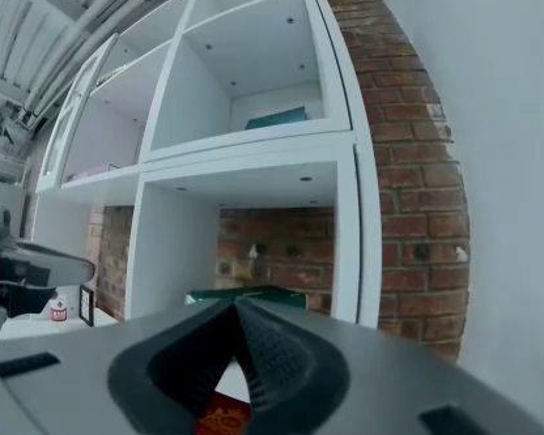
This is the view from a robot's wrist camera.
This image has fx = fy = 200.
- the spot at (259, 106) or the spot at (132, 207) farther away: spot at (132, 207)
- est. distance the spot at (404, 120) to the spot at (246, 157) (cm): 49.5
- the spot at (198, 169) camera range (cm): 22.0
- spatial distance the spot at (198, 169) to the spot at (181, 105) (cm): 19.5
